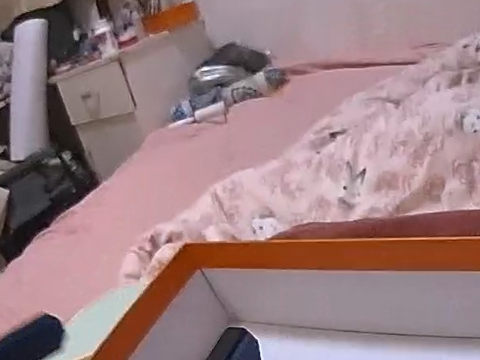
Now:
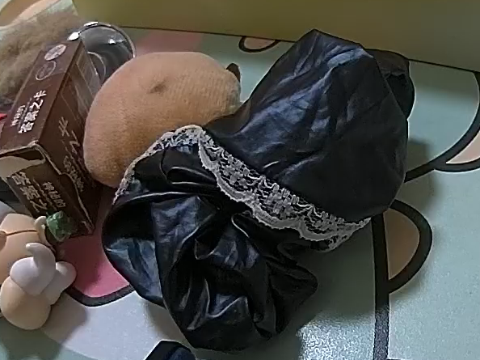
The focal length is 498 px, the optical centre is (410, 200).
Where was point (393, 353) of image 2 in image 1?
out of view
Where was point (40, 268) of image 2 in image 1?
out of view
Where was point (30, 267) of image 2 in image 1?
out of view
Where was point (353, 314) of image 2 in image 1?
out of view
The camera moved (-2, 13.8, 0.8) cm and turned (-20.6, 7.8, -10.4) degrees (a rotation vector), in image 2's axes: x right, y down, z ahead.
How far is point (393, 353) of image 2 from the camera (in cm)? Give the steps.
Same point in image 1: out of view, so can't triangulate
Depth ≈ 11.9 cm
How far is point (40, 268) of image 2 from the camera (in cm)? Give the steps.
Same point in image 1: out of view, so can't triangulate
Depth ≈ 11.0 cm
